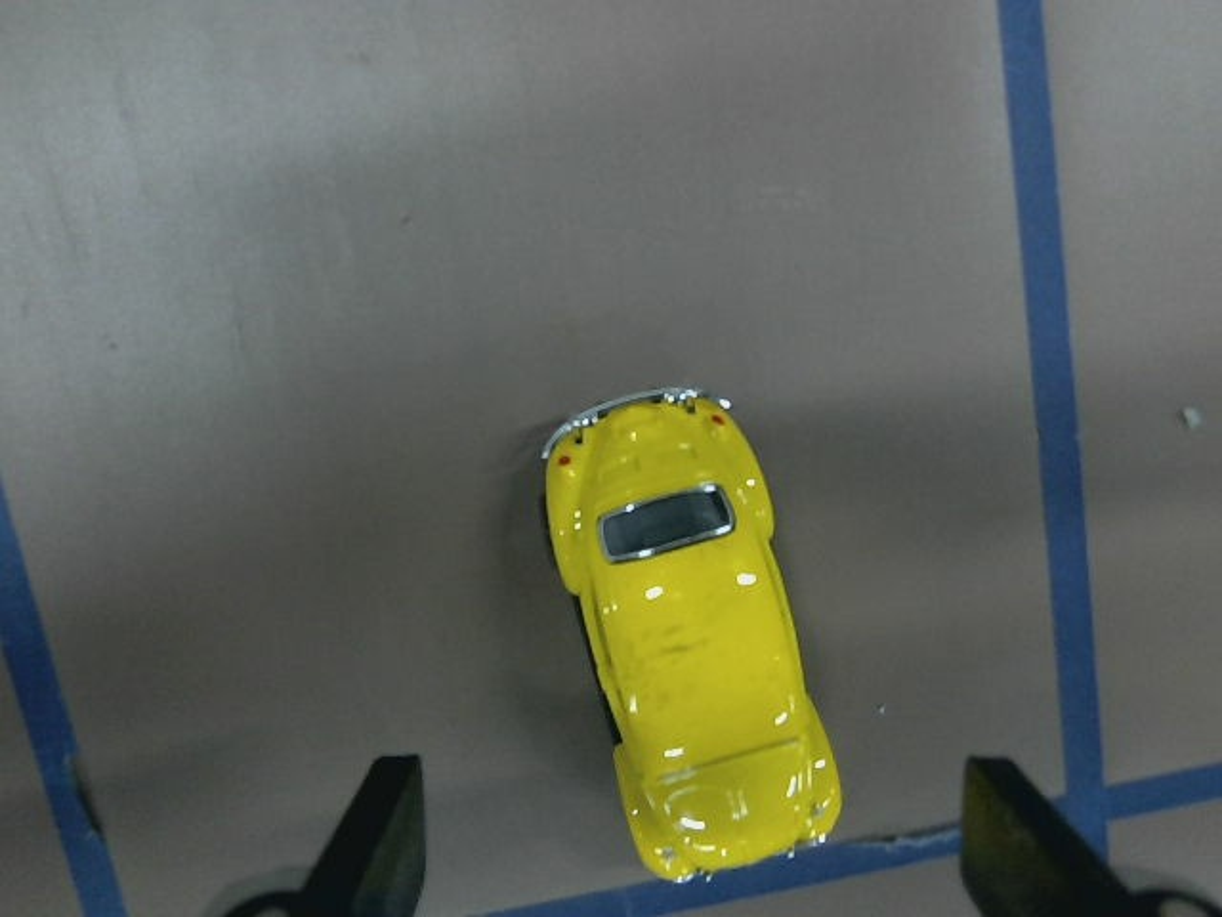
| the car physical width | 41 mm |
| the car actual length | 103 mm |
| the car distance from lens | 174 mm |
